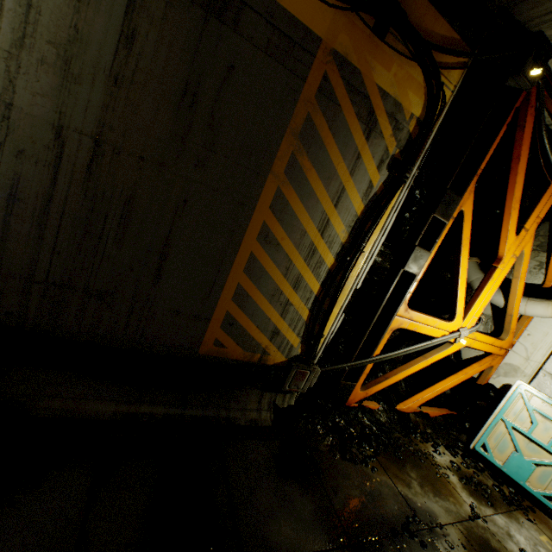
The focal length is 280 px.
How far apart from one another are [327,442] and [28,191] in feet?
18.2

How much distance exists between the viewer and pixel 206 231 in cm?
359

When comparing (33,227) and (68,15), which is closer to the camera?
(68,15)

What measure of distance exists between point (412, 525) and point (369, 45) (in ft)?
21.8

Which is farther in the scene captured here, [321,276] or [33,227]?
[321,276]

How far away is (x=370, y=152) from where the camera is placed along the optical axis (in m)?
3.95

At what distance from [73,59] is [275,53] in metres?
2.03

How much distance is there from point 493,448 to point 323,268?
609 cm

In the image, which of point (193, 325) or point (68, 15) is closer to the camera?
point (68, 15)

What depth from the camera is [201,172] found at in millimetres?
3316

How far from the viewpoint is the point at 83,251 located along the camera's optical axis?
3.21 meters

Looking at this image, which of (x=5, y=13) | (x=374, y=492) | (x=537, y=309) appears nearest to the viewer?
(x=5, y=13)

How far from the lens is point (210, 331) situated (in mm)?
4145

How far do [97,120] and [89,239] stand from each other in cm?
127

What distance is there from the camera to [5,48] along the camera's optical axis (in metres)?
2.44

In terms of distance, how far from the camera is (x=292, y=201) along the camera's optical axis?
383 centimetres

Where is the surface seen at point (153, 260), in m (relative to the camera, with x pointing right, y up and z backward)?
(-1.55, 0.20, -3.50)

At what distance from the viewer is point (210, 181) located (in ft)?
11.1

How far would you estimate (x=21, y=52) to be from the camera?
2.47 m

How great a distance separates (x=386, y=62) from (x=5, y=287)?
534 cm

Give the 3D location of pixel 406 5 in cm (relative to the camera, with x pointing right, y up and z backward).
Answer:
(161, 334, -340)

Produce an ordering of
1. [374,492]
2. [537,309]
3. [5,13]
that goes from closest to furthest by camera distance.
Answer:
[5,13], [374,492], [537,309]

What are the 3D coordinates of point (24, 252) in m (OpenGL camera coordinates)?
(-2.75, 0.26, -3.02)
